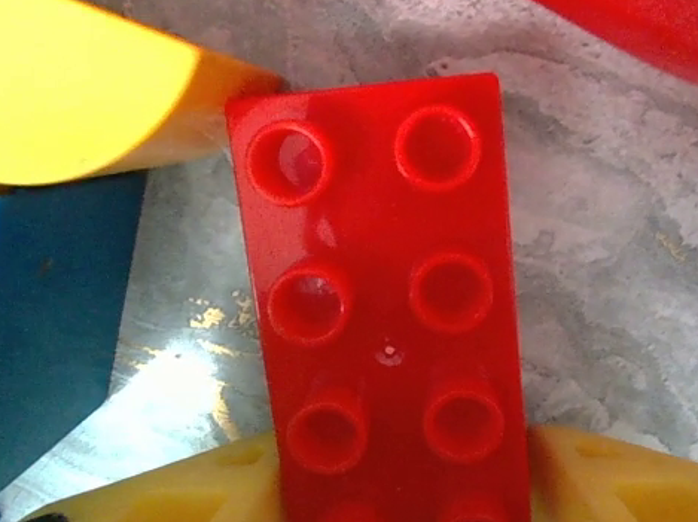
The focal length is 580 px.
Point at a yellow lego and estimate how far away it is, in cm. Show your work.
Pixel: (58, 82)
Opposite edges: (47, 184), (112, 13)
Apparent size = √((112 - 47)² + (184 - 13)²) = 183 px
Physical size ≈ 1.8 cm
Depth = focal length × physical size / apparent size = 580 × 1.8 / 183 = 5.7 cm
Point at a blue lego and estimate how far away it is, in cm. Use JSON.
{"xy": [21, 320], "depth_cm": 6.5}
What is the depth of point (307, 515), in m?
0.074
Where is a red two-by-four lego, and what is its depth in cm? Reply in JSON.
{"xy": [378, 320], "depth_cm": 6.9}
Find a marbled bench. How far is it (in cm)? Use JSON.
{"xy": [654, 275], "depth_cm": 8.8}
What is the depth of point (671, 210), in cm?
8.6
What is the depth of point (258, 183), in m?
0.064
